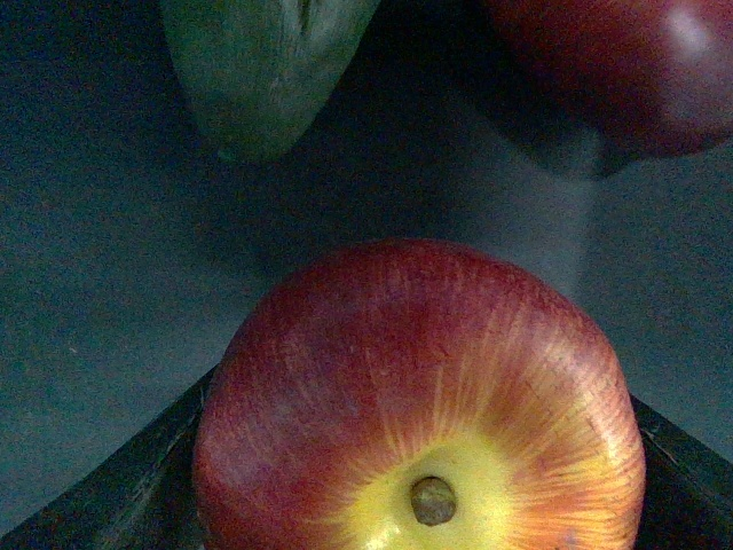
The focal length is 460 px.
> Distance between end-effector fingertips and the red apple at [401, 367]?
4.0 cm
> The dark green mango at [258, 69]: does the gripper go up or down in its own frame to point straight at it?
up
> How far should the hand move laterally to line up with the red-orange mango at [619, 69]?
5.2 cm right
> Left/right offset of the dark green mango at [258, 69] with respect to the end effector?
3.4 cm left
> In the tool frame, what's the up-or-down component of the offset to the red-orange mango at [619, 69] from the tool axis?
5.9 cm up
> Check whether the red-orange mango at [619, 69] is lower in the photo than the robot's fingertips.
no
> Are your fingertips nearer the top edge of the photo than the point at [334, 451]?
yes
